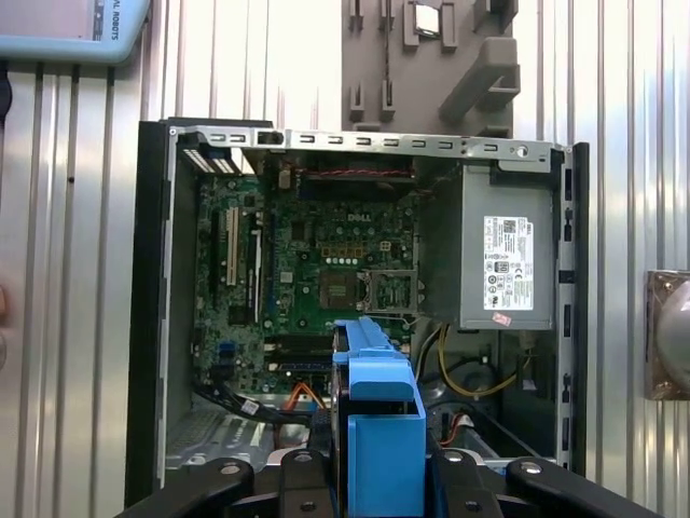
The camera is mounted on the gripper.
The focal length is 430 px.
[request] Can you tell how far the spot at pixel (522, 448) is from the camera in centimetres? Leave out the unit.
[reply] 38.3
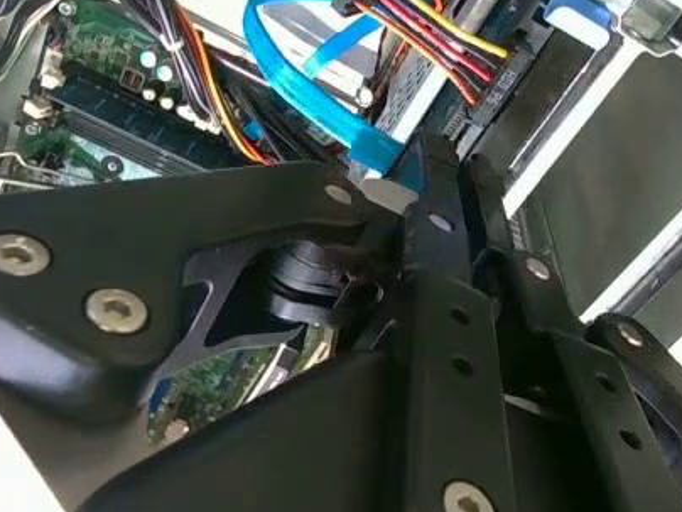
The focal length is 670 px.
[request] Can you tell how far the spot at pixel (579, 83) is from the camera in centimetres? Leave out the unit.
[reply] 17.8
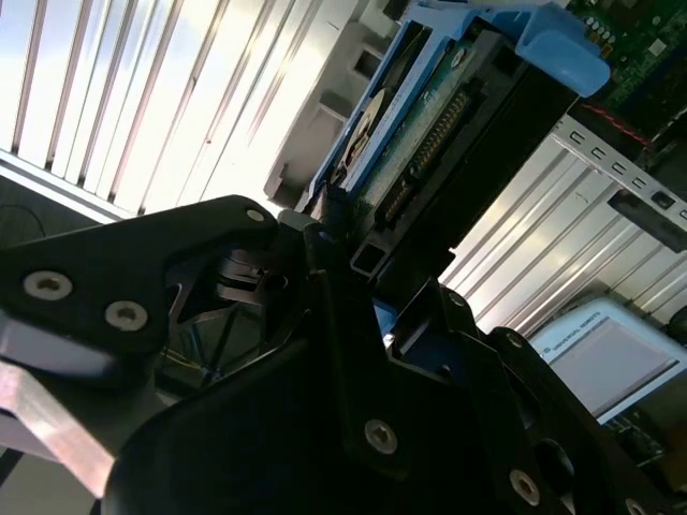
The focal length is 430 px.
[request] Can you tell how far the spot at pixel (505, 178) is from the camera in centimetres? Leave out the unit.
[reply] 11.1
